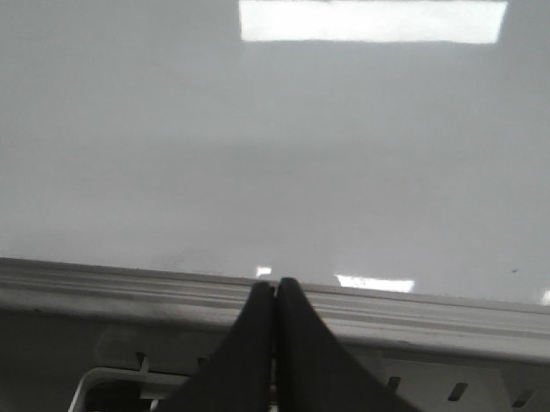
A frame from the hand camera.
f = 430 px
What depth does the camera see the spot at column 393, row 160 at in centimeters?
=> 23.3 centimetres
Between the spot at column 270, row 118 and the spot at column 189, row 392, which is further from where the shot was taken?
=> The spot at column 270, row 118
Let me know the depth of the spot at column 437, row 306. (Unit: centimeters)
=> 23.0 centimetres
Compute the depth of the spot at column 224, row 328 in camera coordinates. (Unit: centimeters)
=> 23.4 centimetres
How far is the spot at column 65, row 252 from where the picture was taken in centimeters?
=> 24.4 centimetres
